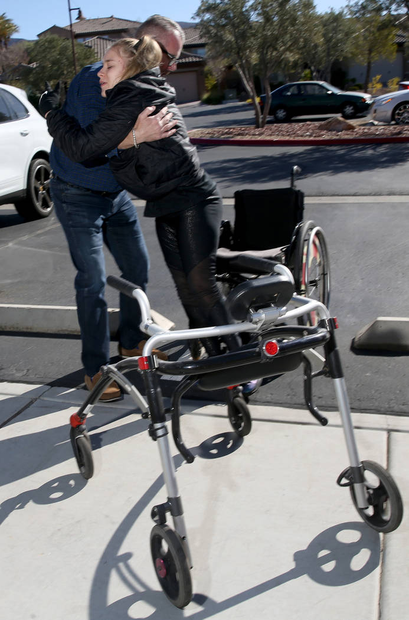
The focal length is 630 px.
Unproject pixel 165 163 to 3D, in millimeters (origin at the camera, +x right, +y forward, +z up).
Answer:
(-181, 2934, 683)

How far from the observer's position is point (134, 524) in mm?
2645

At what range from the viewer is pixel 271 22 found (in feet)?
60.5

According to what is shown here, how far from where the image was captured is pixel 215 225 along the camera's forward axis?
127 inches

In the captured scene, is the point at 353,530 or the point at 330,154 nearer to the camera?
the point at 353,530

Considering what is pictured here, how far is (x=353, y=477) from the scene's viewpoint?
2.33 m

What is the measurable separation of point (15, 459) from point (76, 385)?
2.76 ft

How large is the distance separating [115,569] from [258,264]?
1.29 metres

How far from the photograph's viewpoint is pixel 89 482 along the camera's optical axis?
2963mm

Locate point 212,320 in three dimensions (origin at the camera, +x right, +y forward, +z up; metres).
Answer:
(0.04, 3.42, -0.06)

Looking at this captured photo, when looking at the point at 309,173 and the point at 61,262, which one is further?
the point at 309,173

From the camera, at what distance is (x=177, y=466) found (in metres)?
3.04

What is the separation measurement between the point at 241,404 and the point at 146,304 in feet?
3.25

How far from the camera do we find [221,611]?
216 cm

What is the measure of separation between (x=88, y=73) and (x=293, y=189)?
1535 mm

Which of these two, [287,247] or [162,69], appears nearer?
[162,69]

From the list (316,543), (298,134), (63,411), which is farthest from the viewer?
(298,134)

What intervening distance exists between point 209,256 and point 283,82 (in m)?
46.6

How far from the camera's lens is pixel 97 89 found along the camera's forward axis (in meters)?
3.19

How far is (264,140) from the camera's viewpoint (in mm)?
16734

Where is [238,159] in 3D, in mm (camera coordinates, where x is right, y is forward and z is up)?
(777, 14297, 3421)

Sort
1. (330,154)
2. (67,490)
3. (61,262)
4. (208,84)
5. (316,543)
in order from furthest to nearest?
(208,84)
(330,154)
(61,262)
(67,490)
(316,543)

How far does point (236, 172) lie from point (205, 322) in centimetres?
925
